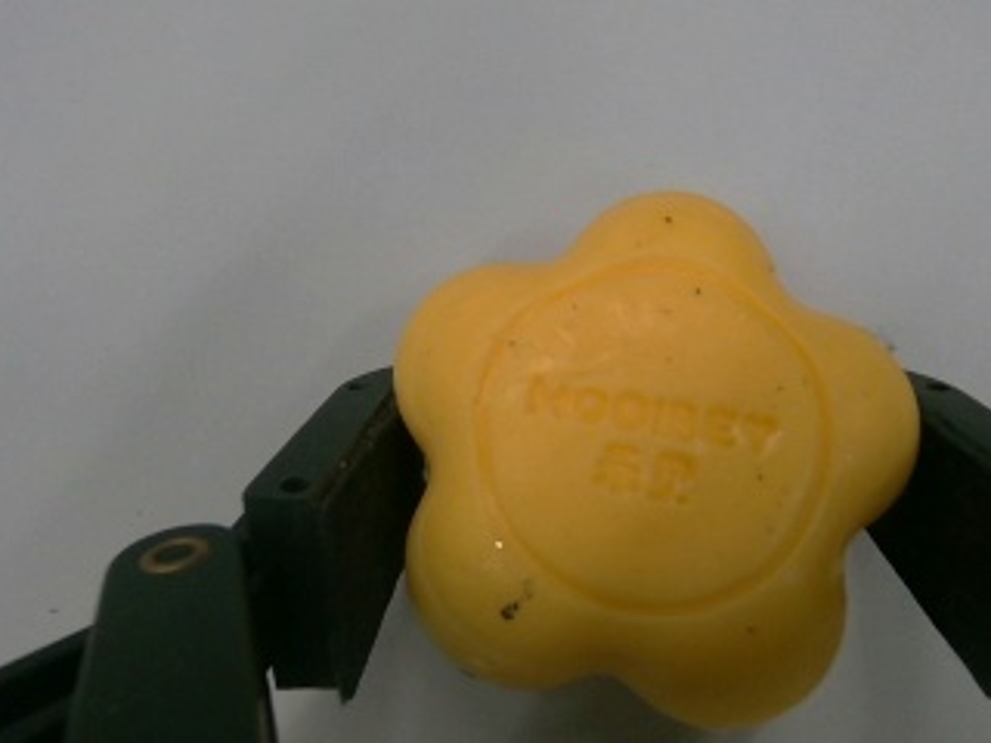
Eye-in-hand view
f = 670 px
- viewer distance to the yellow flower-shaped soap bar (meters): 0.073
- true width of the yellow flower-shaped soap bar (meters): 0.051
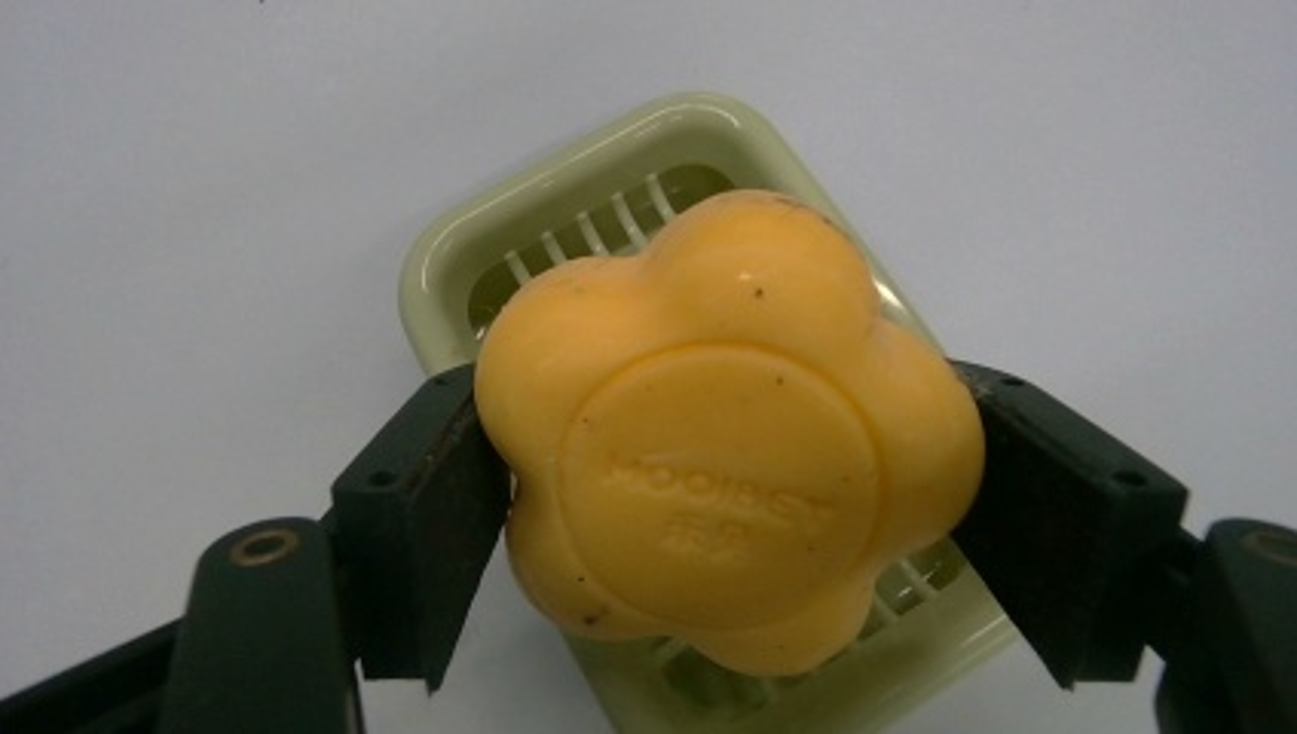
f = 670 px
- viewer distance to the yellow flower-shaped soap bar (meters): 0.069
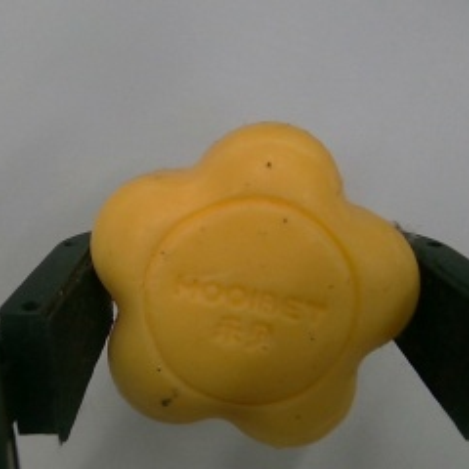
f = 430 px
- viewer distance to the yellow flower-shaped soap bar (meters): 0.069
